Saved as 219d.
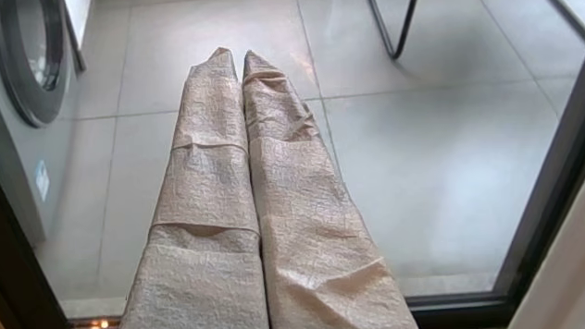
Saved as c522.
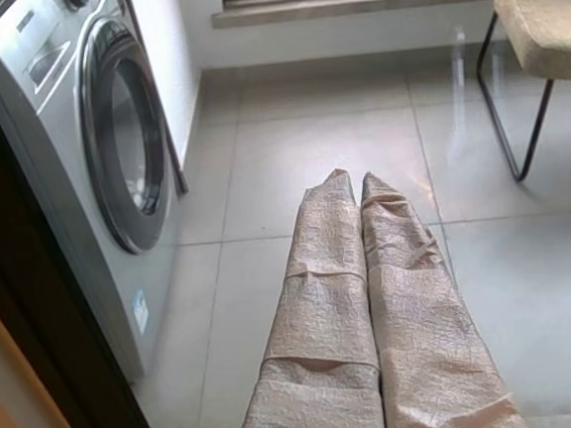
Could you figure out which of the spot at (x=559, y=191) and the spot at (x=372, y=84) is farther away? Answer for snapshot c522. The spot at (x=372, y=84) is further away.
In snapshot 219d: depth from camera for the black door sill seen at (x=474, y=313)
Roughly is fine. 116 centimetres from the camera.
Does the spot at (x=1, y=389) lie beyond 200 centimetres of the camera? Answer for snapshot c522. No.
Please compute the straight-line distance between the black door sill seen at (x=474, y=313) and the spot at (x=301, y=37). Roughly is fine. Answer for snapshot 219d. 87 centimetres or so.
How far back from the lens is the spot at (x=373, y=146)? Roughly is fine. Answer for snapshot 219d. I'd say 146 centimetres.
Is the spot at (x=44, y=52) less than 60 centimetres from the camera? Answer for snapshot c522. No.
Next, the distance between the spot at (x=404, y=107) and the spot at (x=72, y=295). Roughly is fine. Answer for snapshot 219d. Estimated: 89 centimetres.
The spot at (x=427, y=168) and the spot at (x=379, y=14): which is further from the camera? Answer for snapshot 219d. That would be the spot at (x=379, y=14).
